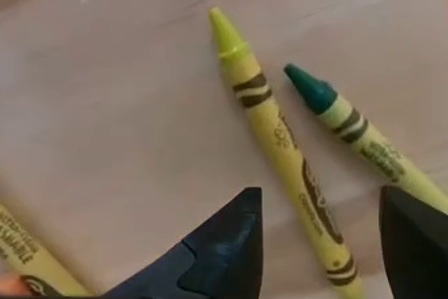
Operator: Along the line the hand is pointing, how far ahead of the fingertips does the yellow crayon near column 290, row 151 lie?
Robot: I'd say 0.9 centimetres.
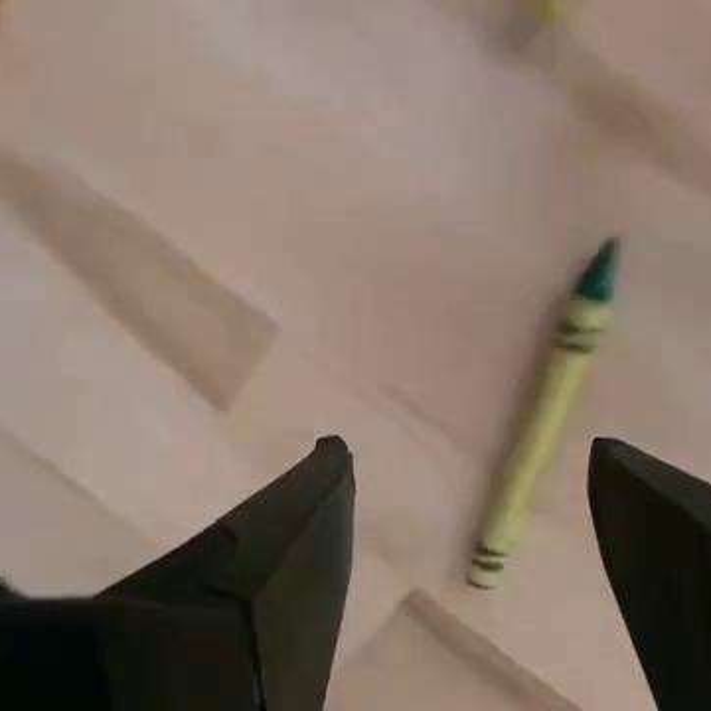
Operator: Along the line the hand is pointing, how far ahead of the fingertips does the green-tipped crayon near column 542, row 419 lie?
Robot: I'd say 5.0 centimetres.
